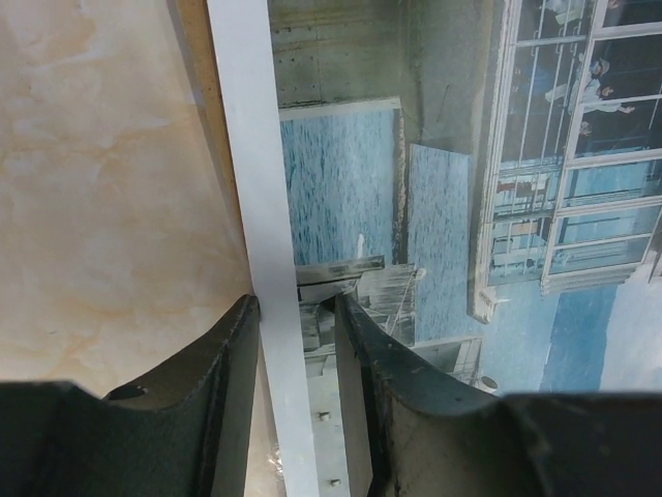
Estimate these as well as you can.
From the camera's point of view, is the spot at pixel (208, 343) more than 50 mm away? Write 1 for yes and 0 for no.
1

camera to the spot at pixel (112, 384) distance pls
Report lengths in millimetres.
Around 158 mm.

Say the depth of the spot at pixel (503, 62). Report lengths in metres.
Somewhere near 0.13 m.

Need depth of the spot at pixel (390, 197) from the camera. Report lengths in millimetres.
The depth is 139 mm.

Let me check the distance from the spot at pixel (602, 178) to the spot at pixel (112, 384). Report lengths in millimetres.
The distance is about 182 mm.

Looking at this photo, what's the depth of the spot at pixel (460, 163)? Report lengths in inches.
Roughly 5 in.

